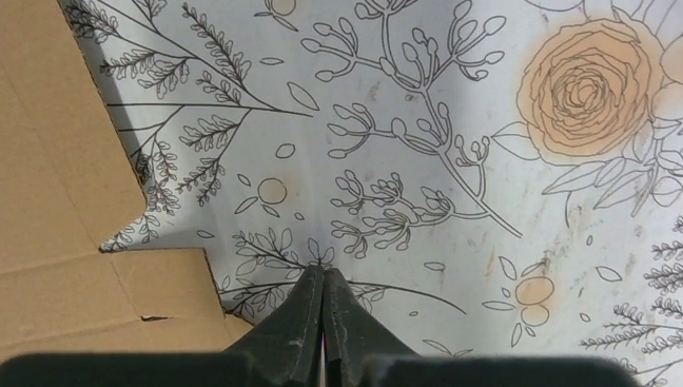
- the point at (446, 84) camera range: 13 cm
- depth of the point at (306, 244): 15 cm
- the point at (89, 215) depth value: 14 cm
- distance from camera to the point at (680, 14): 13 cm
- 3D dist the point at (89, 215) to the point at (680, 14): 18 cm
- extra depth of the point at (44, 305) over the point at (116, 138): 2 cm
